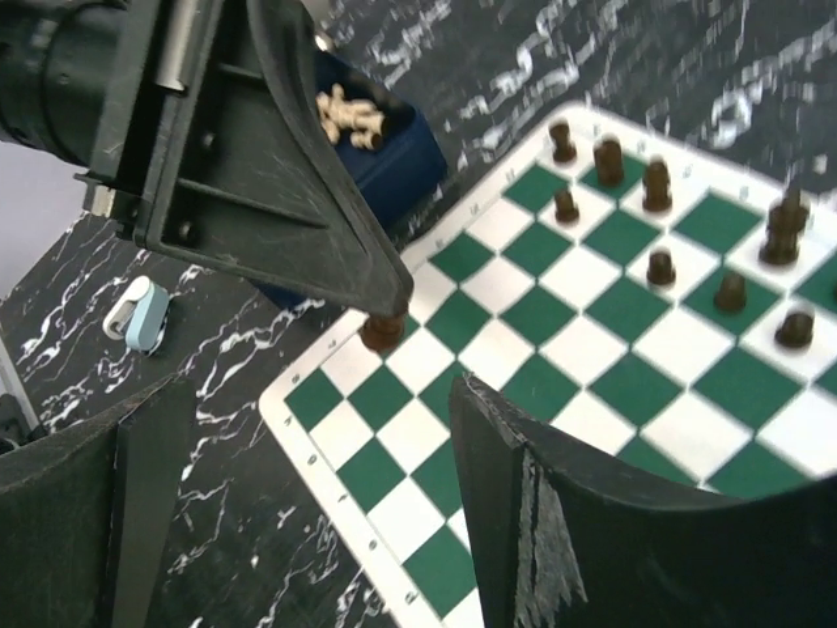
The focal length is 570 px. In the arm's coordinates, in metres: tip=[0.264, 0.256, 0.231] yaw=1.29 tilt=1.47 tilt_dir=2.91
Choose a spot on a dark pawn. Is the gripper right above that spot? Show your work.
Dark pawn: pixel (795, 332)
Going straight down, the gripper lands at: (506, 545)
Error right in the image ≈ 0.164 m
Error up in the image ≈ 0.078 m
Image right, in the arm's axes = (cos(yaw), sin(yaw)) = (cos(1.29), sin(1.29)) = (0.277, 0.961)
Image up, in the arm's axes = (-sin(yaw), cos(yaw)) = (-0.961, 0.277)
Move = error right * image right + error up * image up = 0.164 * (0.277, 0.961) + 0.078 * (-0.961, 0.277) = (-0.030, 0.179) m
Target = tip + move = (0.264, 0.256) + (-0.030, 0.179) = (0.234, 0.435) m
Length of the move = sqrt((-0.030)^2 + 0.179^2) = 0.181 m
Lined up (within 0.02 m)? 0.181 >= 0.02, so no
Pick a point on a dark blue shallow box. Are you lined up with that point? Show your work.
Dark blue shallow box: pixel (398, 173)
Going straight down, the gripper lands at: (506, 545)
Error right in the image ≈ -0.027 m
Error up in the image ≈ 0.263 m
Image right, in the arm's axes = (cos(yaw), sin(yaw)) = (cos(1.29), sin(1.29)) = (0.277, 0.961)
Image up, in the arm's axes = (-sin(yaw), cos(yaw)) = (-0.961, 0.277)
Move = error right * image right + error up * image up = -0.027 * (0.277, 0.961) + 0.263 * (-0.961, 0.277) = (-0.260, 0.047) m
Target = tip + move = (0.264, 0.256) + (-0.260, 0.047) = (0.004, 0.303) m
Length of the move = sqrt((-0.260)^2 + 0.047^2) = 0.264 m
Lined up (within 0.02 m)? 0.264 >= 0.02, so no
